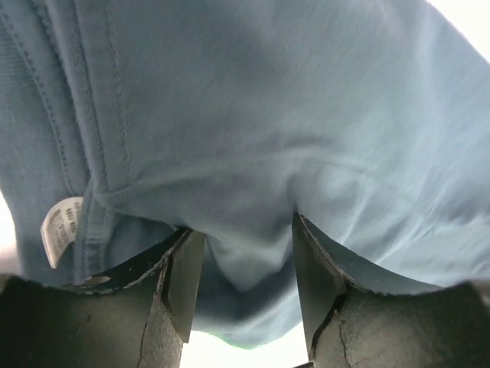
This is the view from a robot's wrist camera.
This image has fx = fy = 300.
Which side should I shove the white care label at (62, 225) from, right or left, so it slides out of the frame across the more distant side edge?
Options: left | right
left

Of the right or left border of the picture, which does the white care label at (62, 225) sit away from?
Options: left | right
right

